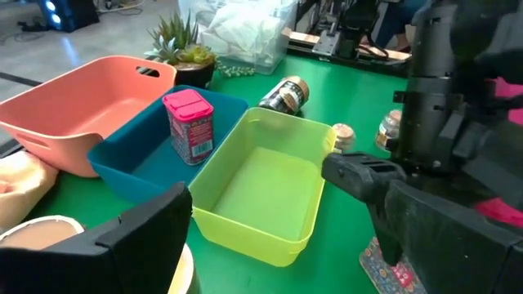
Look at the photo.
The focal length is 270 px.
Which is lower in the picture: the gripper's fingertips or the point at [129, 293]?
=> the point at [129, 293]
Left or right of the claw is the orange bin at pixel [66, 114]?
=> left
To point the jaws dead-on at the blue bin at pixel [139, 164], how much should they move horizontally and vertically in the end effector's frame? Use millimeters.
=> 184 millimeters to the left and 88 millimeters down
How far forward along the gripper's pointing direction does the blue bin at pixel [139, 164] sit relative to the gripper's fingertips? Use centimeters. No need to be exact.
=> 24 centimeters
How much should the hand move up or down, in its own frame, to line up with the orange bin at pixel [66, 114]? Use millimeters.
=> 28 millimeters down
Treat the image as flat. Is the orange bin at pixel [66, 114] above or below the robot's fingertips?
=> above
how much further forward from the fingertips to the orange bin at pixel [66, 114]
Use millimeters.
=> 284 millimeters
